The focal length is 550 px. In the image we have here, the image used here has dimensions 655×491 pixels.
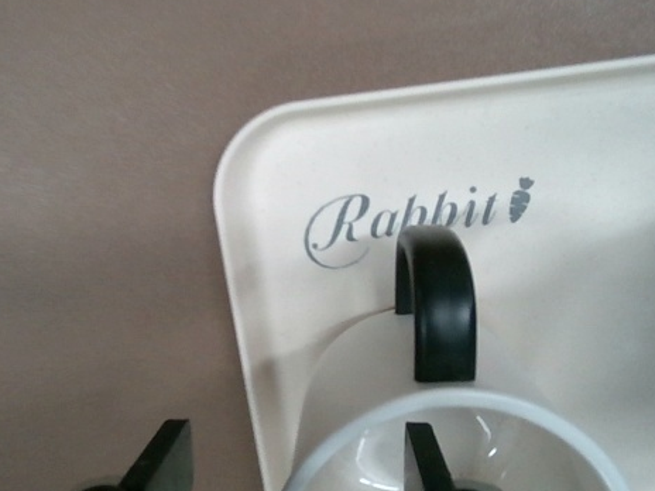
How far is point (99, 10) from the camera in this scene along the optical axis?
200 mm

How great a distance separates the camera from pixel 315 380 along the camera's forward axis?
196 mm

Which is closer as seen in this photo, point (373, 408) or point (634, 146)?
point (373, 408)

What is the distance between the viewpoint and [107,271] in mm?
218

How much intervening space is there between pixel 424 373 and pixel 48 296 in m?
0.161

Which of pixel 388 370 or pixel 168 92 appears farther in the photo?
pixel 168 92

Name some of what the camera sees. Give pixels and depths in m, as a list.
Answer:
- cup (352,394): 0.149 m
- black handle (438,301): 0.137 m

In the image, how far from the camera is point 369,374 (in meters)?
0.157

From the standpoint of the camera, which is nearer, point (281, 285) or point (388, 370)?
point (388, 370)

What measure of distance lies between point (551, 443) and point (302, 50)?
6.35 inches

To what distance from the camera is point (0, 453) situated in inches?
9.28

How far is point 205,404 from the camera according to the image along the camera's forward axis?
227 millimetres

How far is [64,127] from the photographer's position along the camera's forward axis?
208 millimetres

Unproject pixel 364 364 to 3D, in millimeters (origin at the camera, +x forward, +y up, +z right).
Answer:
(167, -37, 12)

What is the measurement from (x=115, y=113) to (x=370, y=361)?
13.2 cm

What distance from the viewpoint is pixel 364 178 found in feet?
0.667

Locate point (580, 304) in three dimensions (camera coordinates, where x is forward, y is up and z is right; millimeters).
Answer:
(211, -23, 98)

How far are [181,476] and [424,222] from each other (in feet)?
0.394
